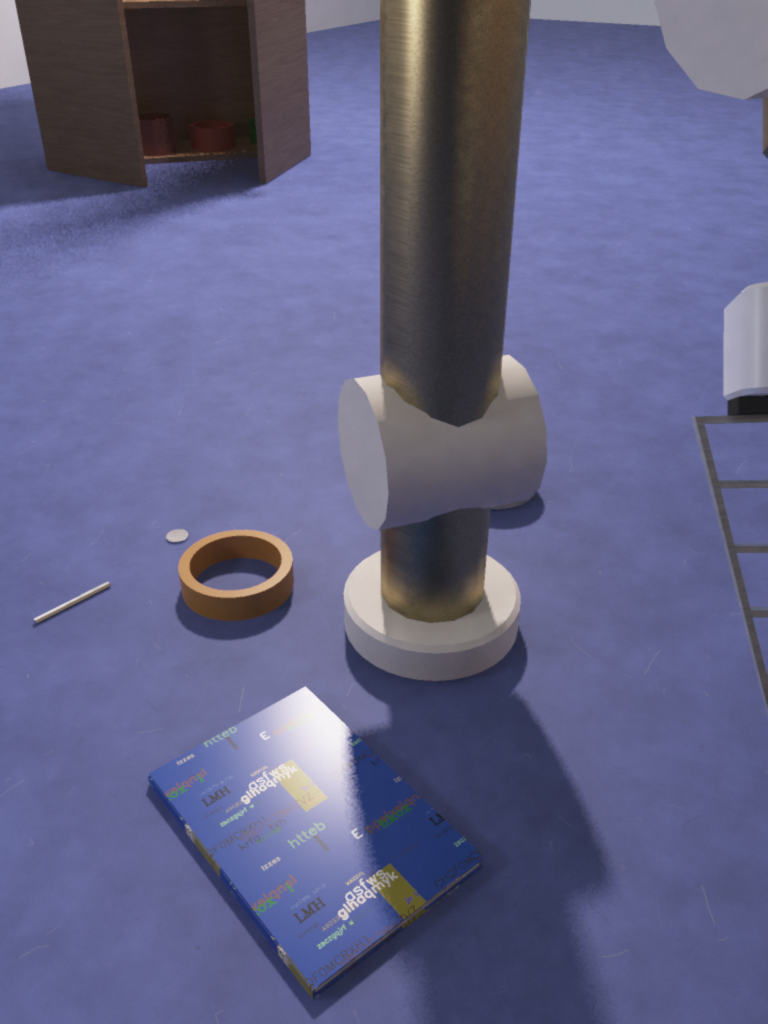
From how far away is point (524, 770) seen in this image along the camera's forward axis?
604mm

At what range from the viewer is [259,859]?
536 millimetres

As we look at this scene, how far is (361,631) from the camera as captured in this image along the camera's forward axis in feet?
2.218

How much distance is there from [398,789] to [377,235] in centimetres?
119.9

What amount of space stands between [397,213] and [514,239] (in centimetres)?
110.4

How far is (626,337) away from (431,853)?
0.852 m

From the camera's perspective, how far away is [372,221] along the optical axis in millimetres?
1652

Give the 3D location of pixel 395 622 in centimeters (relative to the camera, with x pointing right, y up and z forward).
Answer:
(0.9, -8.2, 67.5)

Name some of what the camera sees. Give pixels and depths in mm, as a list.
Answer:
- coin [177,536]: 823 mm

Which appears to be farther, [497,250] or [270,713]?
[270,713]

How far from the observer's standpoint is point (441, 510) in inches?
24.08

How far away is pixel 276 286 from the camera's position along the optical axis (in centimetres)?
136.9

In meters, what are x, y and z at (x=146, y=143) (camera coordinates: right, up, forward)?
(-0.523, 0.812, 2.007)

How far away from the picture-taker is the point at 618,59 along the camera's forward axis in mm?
3410

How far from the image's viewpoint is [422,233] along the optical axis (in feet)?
1.704

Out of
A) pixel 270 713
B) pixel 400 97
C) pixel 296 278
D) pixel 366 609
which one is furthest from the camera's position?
pixel 296 278

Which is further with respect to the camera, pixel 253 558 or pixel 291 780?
pixel 253 558

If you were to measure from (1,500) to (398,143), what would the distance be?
0.563 meters
